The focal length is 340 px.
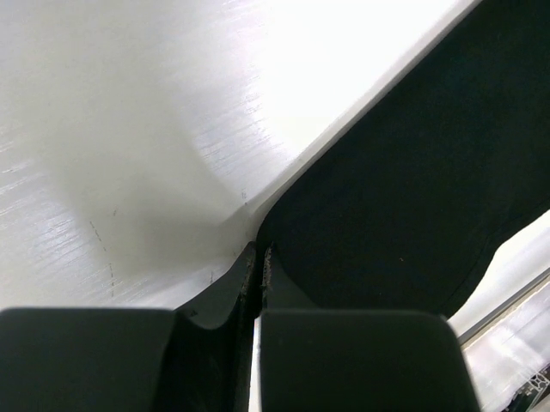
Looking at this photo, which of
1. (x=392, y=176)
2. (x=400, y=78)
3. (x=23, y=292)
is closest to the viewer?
(x=23, y=292)

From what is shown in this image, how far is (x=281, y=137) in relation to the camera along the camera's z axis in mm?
128

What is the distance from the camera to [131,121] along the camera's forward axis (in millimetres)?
100

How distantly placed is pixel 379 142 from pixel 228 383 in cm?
12.0

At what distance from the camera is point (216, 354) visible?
0.162ft

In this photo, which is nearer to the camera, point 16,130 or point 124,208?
point 16,130

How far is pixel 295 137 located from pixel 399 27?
0.187 ft

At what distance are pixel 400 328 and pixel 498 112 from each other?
7.37 inches

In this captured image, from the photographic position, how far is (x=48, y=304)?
11.8cm

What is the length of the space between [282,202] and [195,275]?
48 mm

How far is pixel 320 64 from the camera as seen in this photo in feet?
0.394

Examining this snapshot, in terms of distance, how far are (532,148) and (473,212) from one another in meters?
0.052

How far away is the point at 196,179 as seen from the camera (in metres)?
0.120

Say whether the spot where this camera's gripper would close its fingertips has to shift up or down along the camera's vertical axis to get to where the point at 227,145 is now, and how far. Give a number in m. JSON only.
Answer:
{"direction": "up", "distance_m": 0.039}

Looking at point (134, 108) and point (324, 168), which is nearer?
point (134, 108)

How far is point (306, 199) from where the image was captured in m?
0.147

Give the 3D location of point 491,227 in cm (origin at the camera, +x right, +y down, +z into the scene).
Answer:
(15.1, 1.3, 23.3)

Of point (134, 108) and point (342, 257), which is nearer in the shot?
point (134, 108)

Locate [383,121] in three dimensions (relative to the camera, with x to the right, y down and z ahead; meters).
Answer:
(0.047, -0.038, 0.144)

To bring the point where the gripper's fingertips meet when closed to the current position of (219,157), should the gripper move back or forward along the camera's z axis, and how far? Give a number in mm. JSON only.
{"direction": "back", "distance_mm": 29}

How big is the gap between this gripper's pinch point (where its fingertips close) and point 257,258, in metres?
0.028

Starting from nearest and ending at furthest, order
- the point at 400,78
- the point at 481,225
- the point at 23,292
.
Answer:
the point at 23,292, the point at 400,78, the point at 481,225

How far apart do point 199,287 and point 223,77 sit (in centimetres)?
8.8

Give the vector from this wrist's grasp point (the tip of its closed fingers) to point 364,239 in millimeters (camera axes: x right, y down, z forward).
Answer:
(53, -1, 27)

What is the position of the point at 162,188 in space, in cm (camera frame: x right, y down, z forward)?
(-3.9, -0.7, 11.6)

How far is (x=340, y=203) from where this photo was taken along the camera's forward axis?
157mm

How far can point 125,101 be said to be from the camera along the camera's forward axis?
0.318 feet
